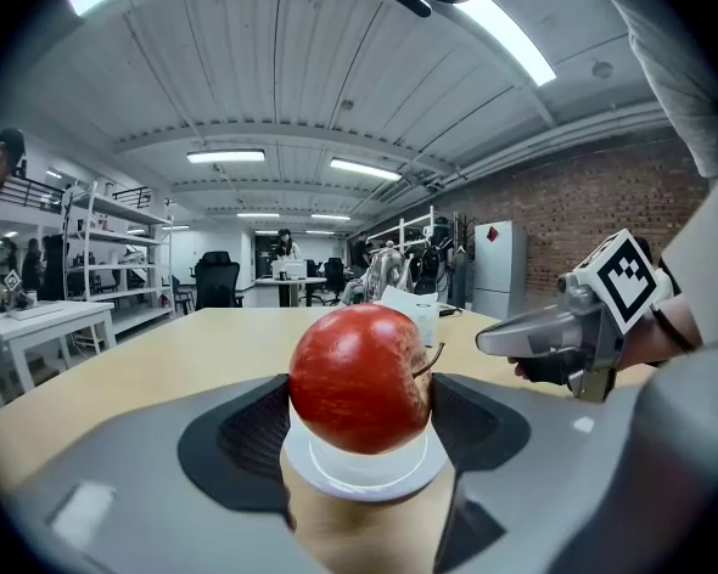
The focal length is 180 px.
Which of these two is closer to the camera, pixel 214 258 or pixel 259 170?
pixel 214 258

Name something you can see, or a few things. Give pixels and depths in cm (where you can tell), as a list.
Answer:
- apple (360, 377): 6.9 cm
- plate (363, 467)

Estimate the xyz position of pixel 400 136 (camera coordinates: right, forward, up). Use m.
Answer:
(0.603, 2.192, 2.162)

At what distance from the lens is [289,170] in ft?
10.188

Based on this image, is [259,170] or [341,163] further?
[259,170]

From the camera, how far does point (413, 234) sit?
385.6 cm

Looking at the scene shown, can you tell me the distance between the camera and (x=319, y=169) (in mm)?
3164

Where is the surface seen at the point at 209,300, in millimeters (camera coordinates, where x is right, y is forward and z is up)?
(-1556, 1609, -140)

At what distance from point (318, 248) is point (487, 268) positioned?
13.580 ft

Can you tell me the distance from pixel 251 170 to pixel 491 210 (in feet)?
14.097

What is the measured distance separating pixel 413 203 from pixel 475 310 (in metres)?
2.967

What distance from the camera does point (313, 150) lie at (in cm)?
253.6

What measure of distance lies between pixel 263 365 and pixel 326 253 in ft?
16.564

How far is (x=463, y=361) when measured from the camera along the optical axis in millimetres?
268

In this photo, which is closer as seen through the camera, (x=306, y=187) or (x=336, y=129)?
(x=336, y=129)

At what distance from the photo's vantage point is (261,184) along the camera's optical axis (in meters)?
3.376

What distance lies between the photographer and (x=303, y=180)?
3560 mm

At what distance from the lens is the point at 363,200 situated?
4296mm
